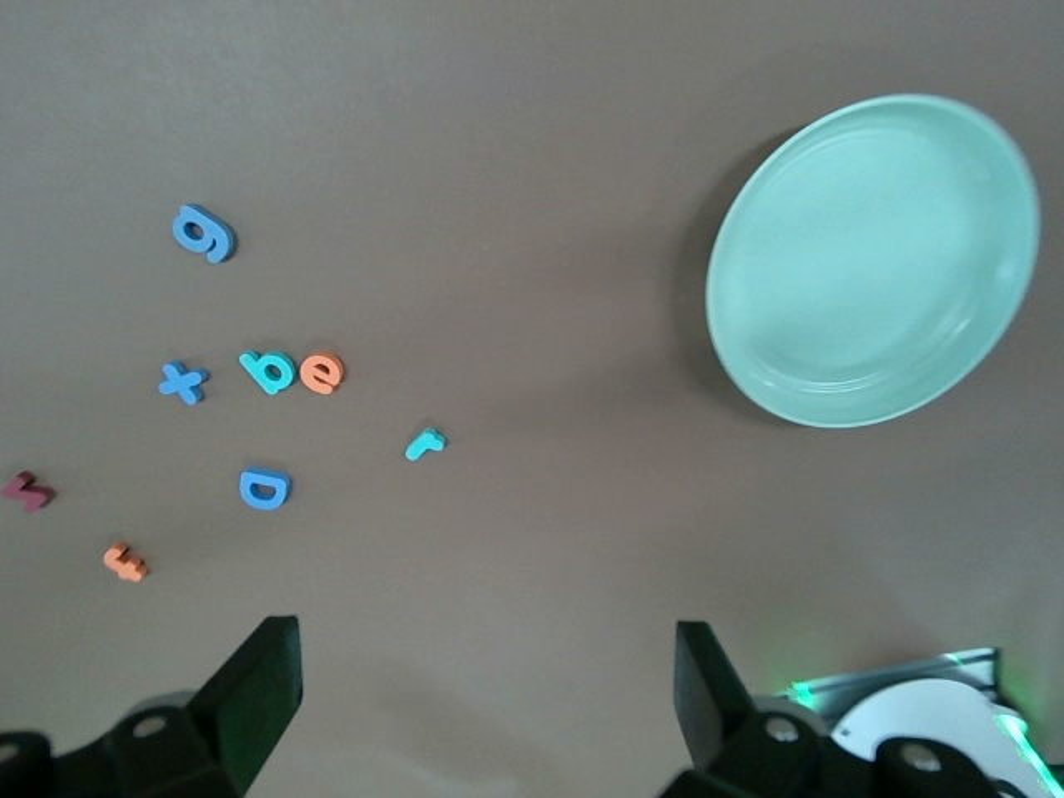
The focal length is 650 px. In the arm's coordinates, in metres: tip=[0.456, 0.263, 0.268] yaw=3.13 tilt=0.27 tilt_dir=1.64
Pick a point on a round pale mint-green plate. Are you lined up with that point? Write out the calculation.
Round pale mint-green plate: at (876, 245)
Going straight down, the gripper lands at: (505, 336)
Gap right in the image ≈ 0.231 m
Gap up in the image ≈ 0.057 m
Image right, in the arm's axes = (cos(yaw), sin(yaw)) = (cos(3.13), sin(3.13)) = (-1.000, 0.012)
Image up, in the arm's axes = (-sin(yaw), cos(yaw)) = (-0.012, -1.000)
Move = gap right · image right + gap up · image up = 0.231 · (-1.000, 0.012) + 0.057 · (-0.012, -1.000) = (-0.232, -0.054) m
Goal = tip + move = (0.456, 0.263) + (-0.232, -0.054) = (0.224, 0.209) m
Distance to move = √((-0.232)² + (-0.054)²) = 0.238 m
Lined up (within 0.02 m)? 0.238 ≥ 0.02, so no
